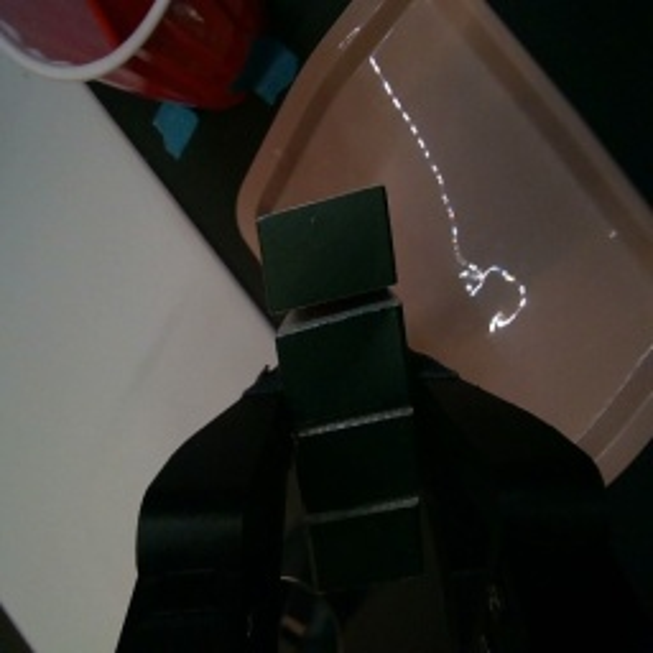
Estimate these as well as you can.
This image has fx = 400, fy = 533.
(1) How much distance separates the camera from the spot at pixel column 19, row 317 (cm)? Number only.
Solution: 30.4
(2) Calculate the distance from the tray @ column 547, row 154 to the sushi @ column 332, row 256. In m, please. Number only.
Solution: 0.164
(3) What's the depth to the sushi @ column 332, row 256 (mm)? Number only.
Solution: 101
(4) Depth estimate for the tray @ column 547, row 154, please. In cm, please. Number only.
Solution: 20.7
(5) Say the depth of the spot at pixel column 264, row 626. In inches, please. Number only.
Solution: 3.6
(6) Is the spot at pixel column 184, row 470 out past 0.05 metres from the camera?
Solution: Yes
